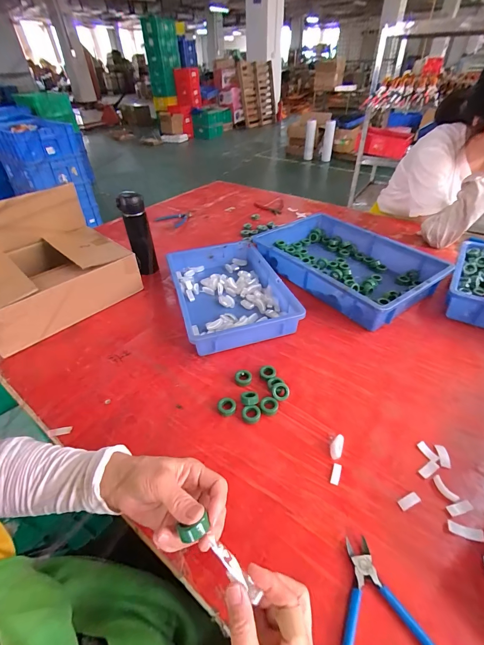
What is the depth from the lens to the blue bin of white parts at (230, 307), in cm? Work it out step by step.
Edge pixels: (187, 338), (304, 308)
Physical size across the view ≈ 29.7 cm
Apparent size = √((304 - 187)² + (338 - 308)²) = 121 px
Focal length ≈ 300 px
Distance from the camera = focal length × physical size / apparent size = 300 × 29.7 / 121 = 73.6 cm
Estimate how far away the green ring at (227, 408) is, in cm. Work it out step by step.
Edge pixels: (226, 397), (226, 416)
Physical size across the view ≈ 3.4 cm
Apparent size = 416 - 397 = 19 px
Distance from the camera = focal length × physical size / apparent size = 300 × 3.4 / 19 = 53.7 cm
